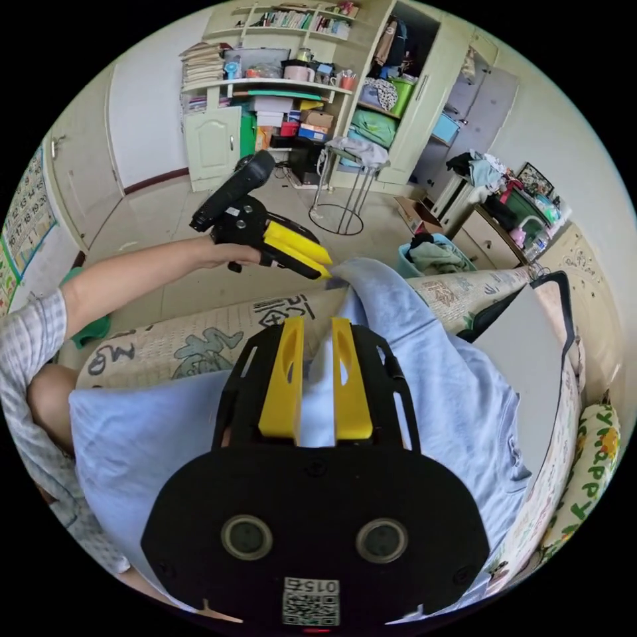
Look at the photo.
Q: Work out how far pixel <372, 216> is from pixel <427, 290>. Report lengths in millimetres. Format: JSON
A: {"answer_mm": 1279}
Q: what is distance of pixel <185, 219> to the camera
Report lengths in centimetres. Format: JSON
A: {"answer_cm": 99.4}
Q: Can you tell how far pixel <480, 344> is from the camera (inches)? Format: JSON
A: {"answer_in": 10.0}
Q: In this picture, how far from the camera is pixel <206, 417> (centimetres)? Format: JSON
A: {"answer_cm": 13.1}
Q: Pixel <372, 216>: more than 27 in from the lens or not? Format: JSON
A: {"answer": true}
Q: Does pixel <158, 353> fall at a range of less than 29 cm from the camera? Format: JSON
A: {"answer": true}
